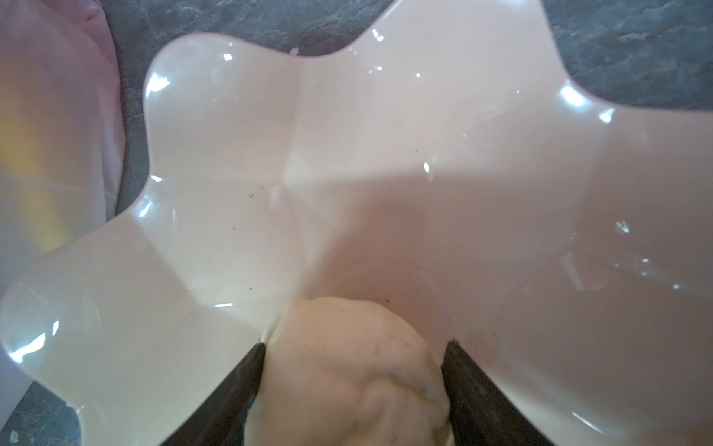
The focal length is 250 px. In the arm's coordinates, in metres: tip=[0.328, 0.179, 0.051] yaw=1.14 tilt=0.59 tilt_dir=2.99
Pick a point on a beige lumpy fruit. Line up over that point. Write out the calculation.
Beige lumpy fruit: at (347, 382)
Spot straight below the gripper: (349, 360)
Offset right in the image ≈ 0.004 m
Offset up in the image ≈ 0.005 m (measured parallel to the ground, though from here the point appears below the landing spot)
Image right, in the arm's axes = (cos(yaw), sin(yaw)) = (cos(1.14), sin(1.14)) = (0.418, 0.909)
Image up, in the arm's axes = (-sin(yaw), cos(yaw)) = (-0.909, 0.418)
Move = offset right × image right + offset up × image up = 0.004 × (0.418, 0.909) + 0.005 × (-0.909, 0.418) = (-0.003, 0.006) m
Target = tip + move = (0.328, 0.179) + (-0.003, 0.006) = (0.325, 0.185) m
Length of the move = √((-0.003)² + 0.006²) = 0.007 m
Lined up already (within 0.02 m)? 0.007 < 0.02, so yes
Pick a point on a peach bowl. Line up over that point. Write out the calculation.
Peach bowl: at (231, 154)
Spot straight below the gripper: (349, 360)
Offset right in the image ≈ -0.045 m
Offset up in the image ≈ 0.074 m
Image right, in the arm's axes = (cos(yaw), sin(yaw)) = (cos(1.14), sin(1.14)) = (0.418, 0.909)
Image up, in the arm's axes = (-sin(yaw), cos(yaw)) = (-0.909, 0.418)
Move = offset right × image right + offset up × image up = -0.045 × (0.418, 0.909) + 0.074 × (-0.909, 0.418) = (-0.086, -0.010) m
Target = tip + move = (0.328, 0.179) + (-0.086, -0.010) = (0.242, 0.169) m
Length of the move = √((-0.086)² + (-0.010)²) = 0.087 m
Lined up already (within 0.02 m)? 0.087 ≥ 0.02, so no
